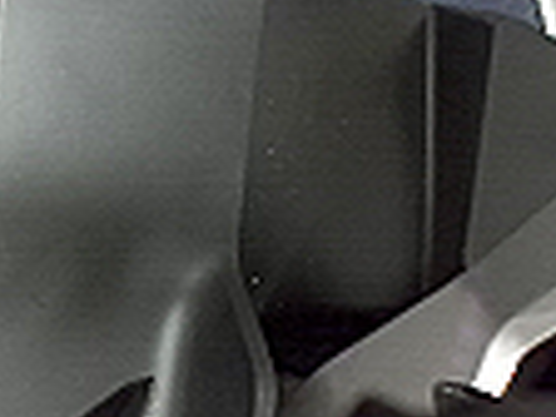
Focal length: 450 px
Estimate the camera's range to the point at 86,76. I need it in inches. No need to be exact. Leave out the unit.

7

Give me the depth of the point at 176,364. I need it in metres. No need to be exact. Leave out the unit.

0.20

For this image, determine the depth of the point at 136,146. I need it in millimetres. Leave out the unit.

194

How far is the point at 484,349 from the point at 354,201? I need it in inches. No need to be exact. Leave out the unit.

6

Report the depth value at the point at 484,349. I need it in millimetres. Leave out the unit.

156

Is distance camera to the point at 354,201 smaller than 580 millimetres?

yes

